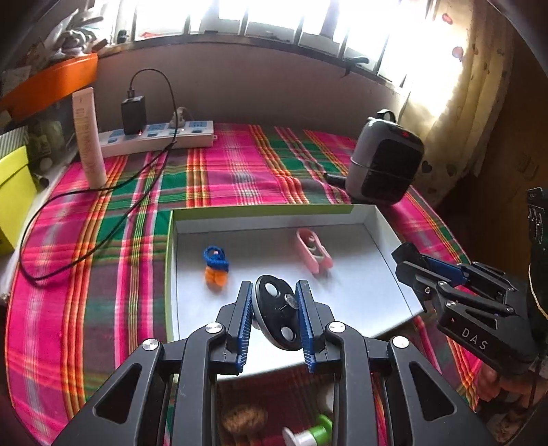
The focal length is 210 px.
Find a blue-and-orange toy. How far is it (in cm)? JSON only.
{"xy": [215, 266], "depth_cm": 16.9}
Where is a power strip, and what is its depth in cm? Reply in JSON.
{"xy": [158, 138], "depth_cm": 29.3}
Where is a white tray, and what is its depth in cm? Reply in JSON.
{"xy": [383, 223], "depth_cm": 23.9}
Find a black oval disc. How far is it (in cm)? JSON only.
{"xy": [276, 317], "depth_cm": 10.3}
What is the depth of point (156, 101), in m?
0.381
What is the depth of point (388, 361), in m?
0.061
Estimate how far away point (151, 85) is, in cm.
34.9
